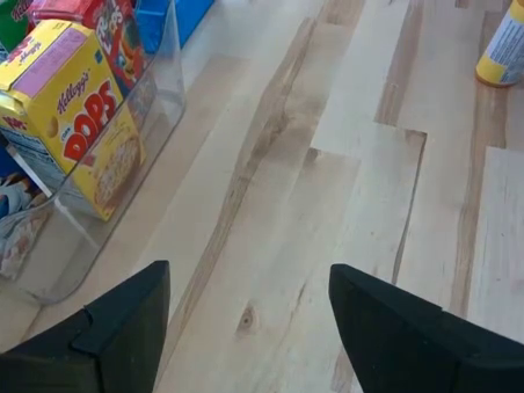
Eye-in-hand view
Input: To get the orange-capped bottle @ (517, 38) out of the picture by the longest sideways route, do I slide it left or right?
Output: left
Input: Counting pixel columns from the left edge, does the orange-capped bottle @ (517, 38) come before the middle column?
Output: no
